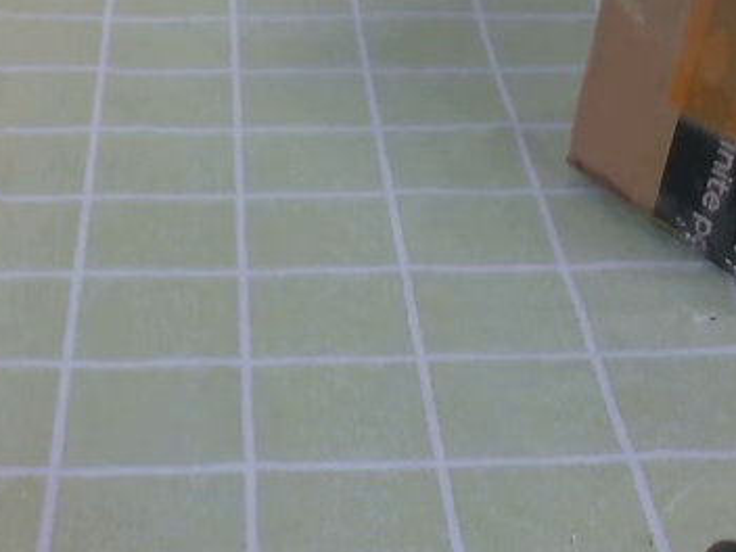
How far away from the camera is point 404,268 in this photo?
402 mm

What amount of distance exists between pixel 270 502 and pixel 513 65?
0.796 ft

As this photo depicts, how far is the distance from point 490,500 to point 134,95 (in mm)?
238

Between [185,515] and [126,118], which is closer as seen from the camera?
[185,515]

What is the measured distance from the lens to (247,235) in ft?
1.37

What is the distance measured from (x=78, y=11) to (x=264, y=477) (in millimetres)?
278

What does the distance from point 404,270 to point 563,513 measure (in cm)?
10.8

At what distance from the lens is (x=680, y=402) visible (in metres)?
0.35

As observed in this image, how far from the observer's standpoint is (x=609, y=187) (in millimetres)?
428

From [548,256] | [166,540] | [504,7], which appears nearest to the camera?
[166,540]

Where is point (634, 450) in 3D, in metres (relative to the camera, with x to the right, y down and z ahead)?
(0.071, 0.047, 0.339)

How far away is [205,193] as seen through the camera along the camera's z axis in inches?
17.16

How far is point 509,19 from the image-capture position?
534 millimetres

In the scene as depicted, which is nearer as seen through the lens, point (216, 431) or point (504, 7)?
point (216, 431)

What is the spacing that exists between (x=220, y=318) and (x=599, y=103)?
14.0cm

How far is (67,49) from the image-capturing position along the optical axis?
1.679 ft

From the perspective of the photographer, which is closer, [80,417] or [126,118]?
[80,417]

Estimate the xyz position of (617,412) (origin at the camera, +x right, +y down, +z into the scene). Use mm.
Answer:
(69, 38, 350)

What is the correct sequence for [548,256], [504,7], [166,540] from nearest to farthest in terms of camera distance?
[166,540] → [548,256] → [504,7]

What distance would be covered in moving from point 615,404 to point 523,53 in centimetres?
20.2

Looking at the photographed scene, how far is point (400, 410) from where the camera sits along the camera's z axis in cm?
35.2

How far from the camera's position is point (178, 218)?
423 mm

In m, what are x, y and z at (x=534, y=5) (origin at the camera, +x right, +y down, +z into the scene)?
(0.069, -0.113, 0.545)
